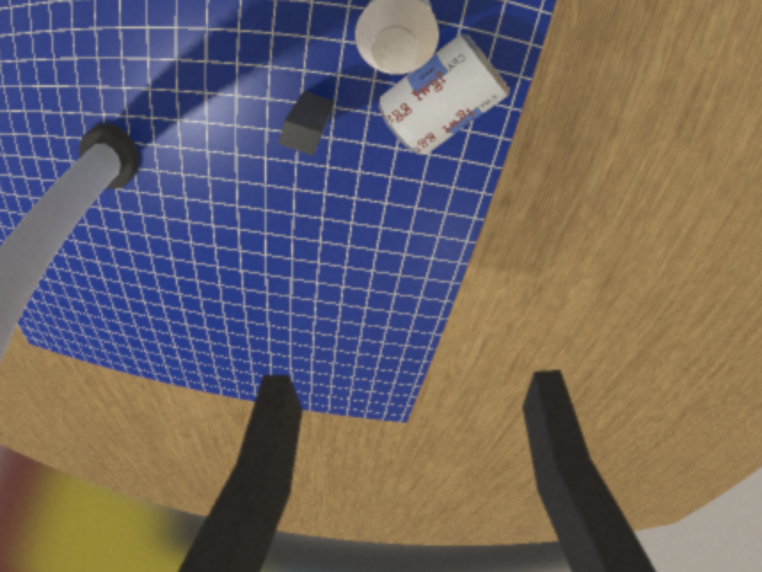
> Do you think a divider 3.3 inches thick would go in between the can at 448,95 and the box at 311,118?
No.
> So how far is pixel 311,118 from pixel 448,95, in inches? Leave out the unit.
5.1
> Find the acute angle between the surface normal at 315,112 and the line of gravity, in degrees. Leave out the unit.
90
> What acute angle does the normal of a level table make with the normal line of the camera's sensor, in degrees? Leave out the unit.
44
